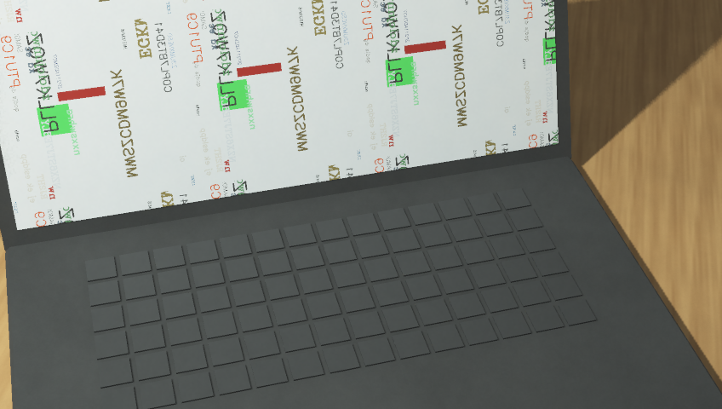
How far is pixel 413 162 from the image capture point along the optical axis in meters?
0.668

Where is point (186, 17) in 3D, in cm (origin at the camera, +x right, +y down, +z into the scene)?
(-9.8, -10.4, 60.9)

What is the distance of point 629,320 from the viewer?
1.942ft

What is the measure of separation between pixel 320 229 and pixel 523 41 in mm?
169

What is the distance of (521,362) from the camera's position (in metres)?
0.568

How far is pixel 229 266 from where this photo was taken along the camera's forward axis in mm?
613

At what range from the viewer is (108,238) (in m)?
0.629

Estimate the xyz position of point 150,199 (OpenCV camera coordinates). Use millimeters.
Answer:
(-122, -3, 634)

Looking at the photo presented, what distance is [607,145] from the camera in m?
0.723

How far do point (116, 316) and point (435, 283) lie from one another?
0.574ft

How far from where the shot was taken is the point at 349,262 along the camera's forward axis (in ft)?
2.033

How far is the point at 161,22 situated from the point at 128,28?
0.71 inches

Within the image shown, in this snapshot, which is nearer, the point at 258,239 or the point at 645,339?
the point at 645,339

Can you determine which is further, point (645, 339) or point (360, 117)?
point (360, 117)

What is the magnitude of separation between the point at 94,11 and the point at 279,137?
5.00 inches

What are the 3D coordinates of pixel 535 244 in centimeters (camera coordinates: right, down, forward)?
(10.1, 2.3, 63.3)

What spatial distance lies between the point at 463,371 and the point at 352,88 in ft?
0.605

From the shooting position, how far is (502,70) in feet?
2.185

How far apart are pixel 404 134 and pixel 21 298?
24.1cm

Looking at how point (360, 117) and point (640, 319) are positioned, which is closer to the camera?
point (640, 319)

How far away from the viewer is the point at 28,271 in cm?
60.8
